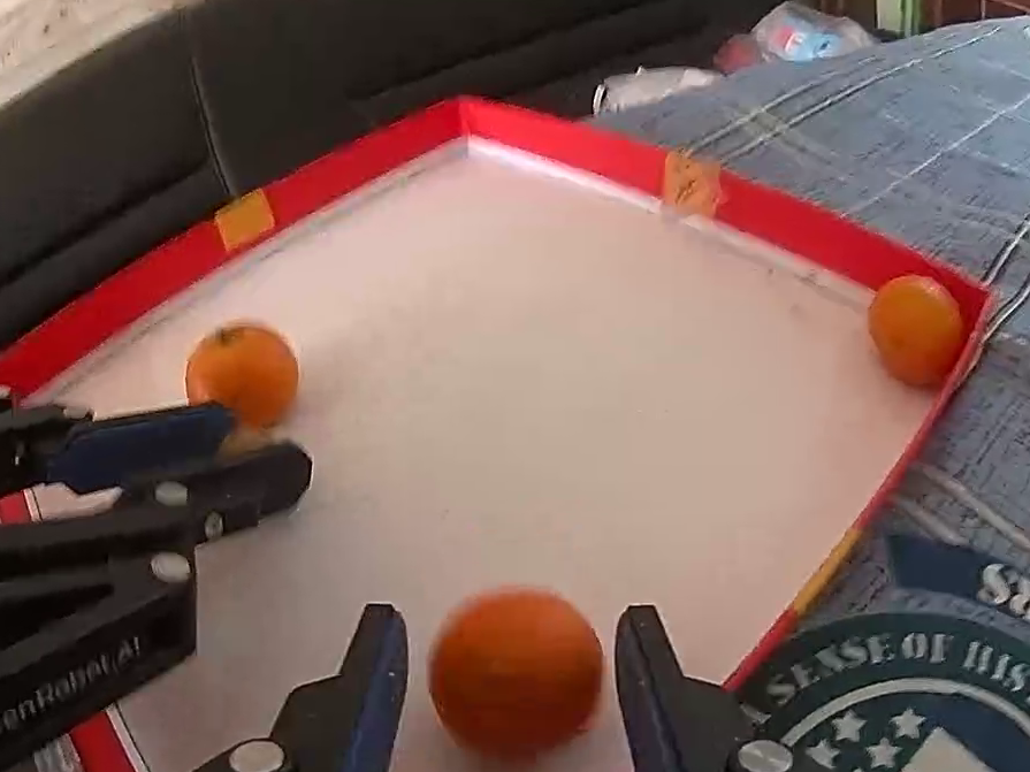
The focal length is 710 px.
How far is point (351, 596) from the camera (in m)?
0.168
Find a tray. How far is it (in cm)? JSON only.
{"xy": [590, 365], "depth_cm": 21.3}
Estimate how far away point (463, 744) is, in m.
0.135
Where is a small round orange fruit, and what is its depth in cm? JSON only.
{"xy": [515, 666], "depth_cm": 12.1}
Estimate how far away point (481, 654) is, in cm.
12.2
